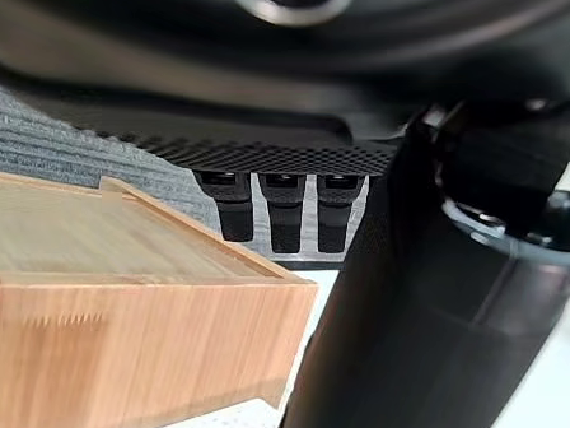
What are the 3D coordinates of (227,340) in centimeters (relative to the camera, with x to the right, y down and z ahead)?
(-4.6, 10.1, 30.5)

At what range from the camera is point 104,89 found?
5.9cm

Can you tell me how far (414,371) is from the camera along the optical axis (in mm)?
54

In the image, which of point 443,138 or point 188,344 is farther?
point 188,344

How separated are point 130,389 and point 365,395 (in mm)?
254

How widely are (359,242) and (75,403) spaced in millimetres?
255

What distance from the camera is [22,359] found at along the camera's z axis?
0.219 metres

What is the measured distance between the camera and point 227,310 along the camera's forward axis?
29.6 centimetres

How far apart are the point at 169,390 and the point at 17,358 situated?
0.102m

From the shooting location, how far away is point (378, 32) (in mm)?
46

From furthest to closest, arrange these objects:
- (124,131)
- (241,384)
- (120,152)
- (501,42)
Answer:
(120,152) > (241,384) > (124,131) > (501,42)

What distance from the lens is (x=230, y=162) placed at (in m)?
0.097

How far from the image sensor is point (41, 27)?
51mm

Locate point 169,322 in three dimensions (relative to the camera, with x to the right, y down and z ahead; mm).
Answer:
(-79, 76, 270)

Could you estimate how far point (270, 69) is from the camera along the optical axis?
0.052m

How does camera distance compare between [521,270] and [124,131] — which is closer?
[521,270]

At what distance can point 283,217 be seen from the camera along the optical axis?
174mm

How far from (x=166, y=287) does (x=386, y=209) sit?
0.747 feet

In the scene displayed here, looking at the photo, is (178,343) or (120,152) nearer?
(178,343)

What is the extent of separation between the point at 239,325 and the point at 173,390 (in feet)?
0.215

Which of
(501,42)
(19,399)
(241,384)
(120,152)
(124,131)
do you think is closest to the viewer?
(501,42)

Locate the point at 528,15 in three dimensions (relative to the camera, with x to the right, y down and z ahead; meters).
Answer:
(0.027, -0.022, 0.042)

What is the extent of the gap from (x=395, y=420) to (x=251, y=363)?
0.294 metres
